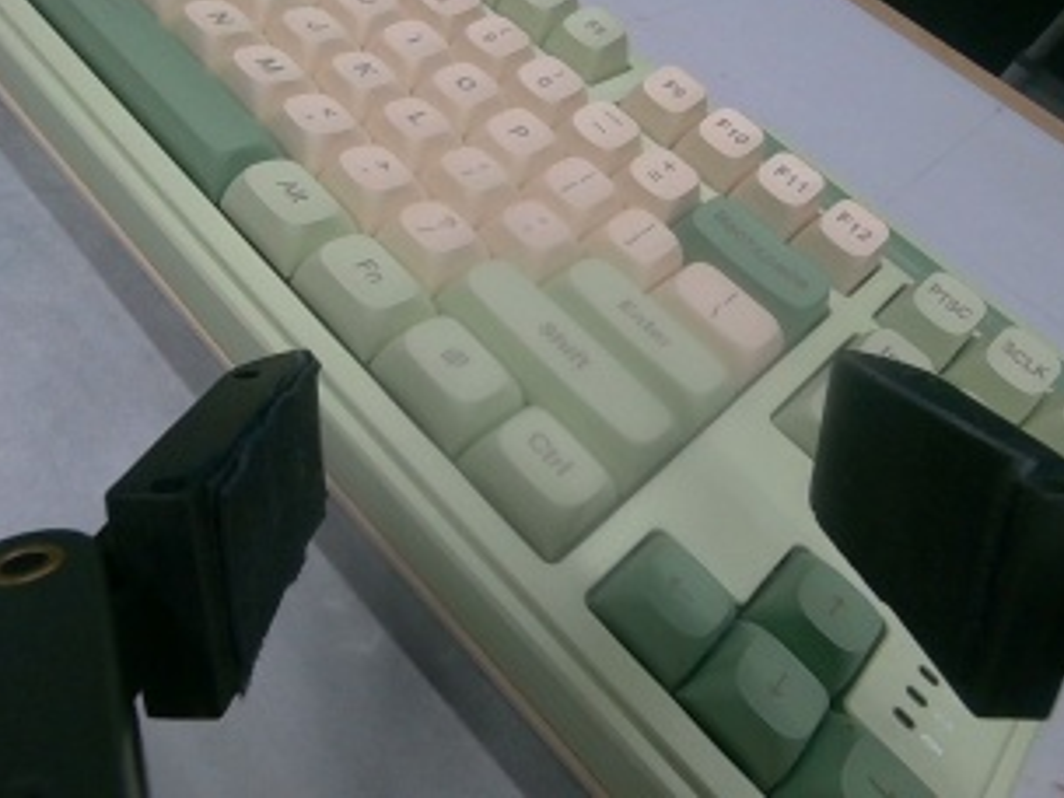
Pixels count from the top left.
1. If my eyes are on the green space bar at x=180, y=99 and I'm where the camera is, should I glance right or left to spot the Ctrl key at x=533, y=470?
Right
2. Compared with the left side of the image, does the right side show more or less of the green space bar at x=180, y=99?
Less
